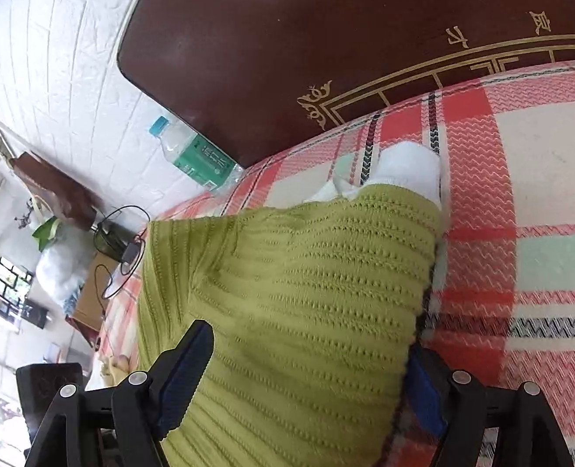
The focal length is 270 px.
true distance pixel (467,105) to pixel (290,136) - 20 cm
pixel (233,179) distance from lens - 38 cm
pixel (290,136) distance from viewpoint - 30 cm
